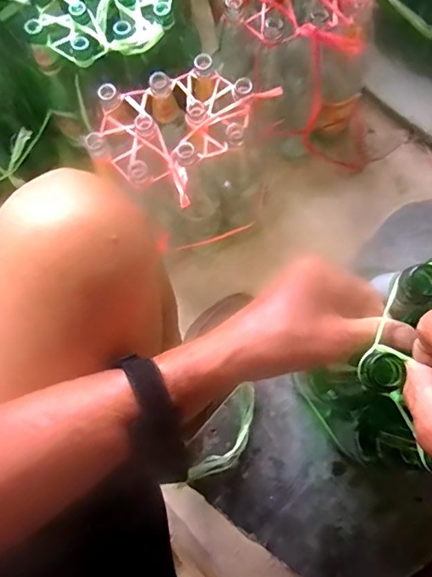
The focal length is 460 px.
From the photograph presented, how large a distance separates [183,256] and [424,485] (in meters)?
0.507

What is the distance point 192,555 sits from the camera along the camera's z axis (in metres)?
0.685

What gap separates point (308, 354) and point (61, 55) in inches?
23.70

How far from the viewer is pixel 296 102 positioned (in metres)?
0.754

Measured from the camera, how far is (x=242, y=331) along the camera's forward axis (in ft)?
1.026

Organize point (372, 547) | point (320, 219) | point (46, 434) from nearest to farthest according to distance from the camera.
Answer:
point (46, 434) < point (372, 547) < point (320, 219)

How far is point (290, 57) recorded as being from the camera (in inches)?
29.47

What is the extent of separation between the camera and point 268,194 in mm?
857

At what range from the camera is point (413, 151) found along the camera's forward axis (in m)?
0.873

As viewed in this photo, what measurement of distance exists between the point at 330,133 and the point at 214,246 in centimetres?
31.6

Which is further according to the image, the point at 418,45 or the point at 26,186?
the point at 418,45

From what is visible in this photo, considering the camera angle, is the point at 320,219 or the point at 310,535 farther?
the point at 320,219

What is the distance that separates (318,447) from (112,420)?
13.19 inches

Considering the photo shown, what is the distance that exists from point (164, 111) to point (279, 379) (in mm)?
405

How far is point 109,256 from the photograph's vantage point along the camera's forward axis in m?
0.297

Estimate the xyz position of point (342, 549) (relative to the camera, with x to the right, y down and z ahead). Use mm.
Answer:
(145, 300, 509)

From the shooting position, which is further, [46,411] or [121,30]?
[121,30]

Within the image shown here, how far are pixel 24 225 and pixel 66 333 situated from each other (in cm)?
7.3

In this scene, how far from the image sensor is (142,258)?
315 mm

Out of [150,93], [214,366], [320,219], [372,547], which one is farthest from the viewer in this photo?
[320,219]

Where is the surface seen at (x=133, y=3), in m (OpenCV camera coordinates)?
(-0.118, -0.408, 0.683)

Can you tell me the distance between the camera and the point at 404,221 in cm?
59.5

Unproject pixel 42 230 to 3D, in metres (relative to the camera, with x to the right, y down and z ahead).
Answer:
(-0.108, -0.036, 0.291)
